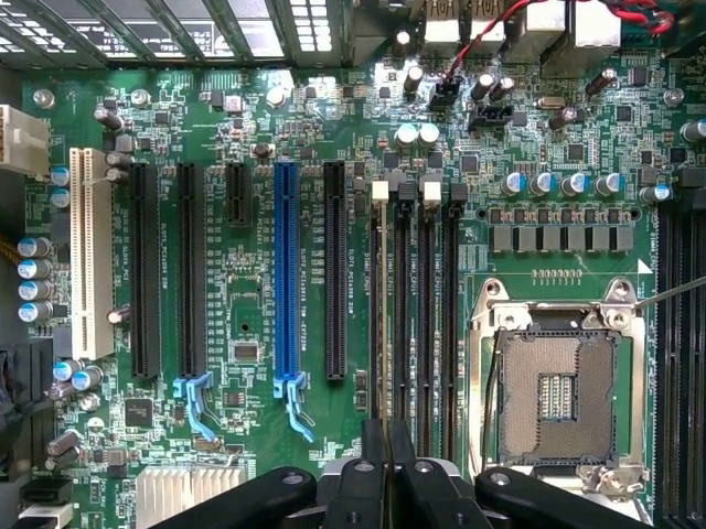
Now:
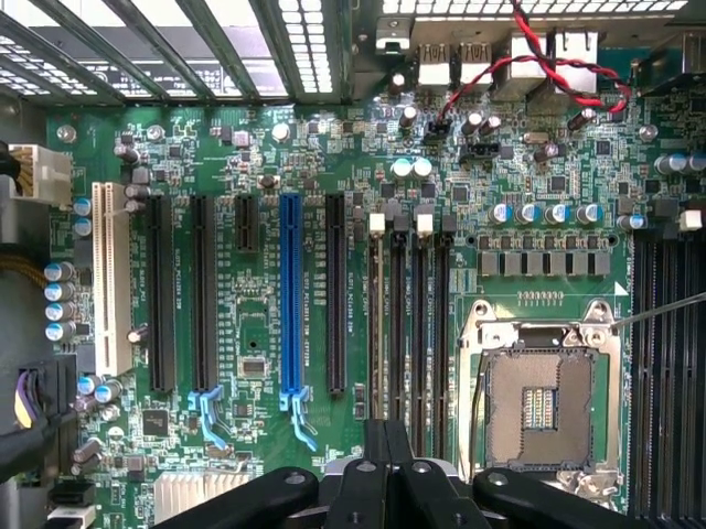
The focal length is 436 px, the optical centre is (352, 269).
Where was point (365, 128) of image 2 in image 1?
[367, 93]
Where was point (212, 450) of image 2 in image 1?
[200, 442]
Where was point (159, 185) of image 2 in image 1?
[144, 154]
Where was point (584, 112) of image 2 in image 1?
[604, 73]
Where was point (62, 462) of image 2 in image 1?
[35, 455]
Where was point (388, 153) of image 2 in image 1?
[392, 120]
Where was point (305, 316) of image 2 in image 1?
[301, 296]
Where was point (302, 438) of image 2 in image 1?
[298, 428]
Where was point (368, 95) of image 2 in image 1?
[370, 58]
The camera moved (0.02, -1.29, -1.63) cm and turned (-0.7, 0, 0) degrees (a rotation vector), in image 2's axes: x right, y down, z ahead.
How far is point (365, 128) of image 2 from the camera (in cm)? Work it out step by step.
Same point in image 1: (367, 93)
Lens distortion: small
Without the rotation = (367, 93) rotated by (0.7, 0, 0) degrees = (367, 87)
Parallax in y = 87 - 128 = -41 px
Pixels from centre = 87 - 269 = -182 px
Depth = (focal length × move down - pixels from centre × move ahead) / parallax = (436 × (-1.29) - (-182) × (-1.63)) / (-41) = (-562.44 - 296.66) / (-41) = -859.1 / (-41) = 21.0 cm
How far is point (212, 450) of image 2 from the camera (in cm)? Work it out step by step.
Same point in image 1: (200, 442)
Lens distortion: small
Without the rotation = (200, 442) rotated by (0.7, 0, 0) degrees = (201, 436)
Parallax in y = 436 - 450 = -14 px
Pixels from centre = 436 - 269 = 167 px
Depth = (focal length × move down - pixels from centre × move ahead) / parallax = (436 × (-1.29) - 167 × (-1.63)) / (-14) = (-562.44 - (-272.21)) / (-14) = -290.23 / (-14) = 20.7 cm
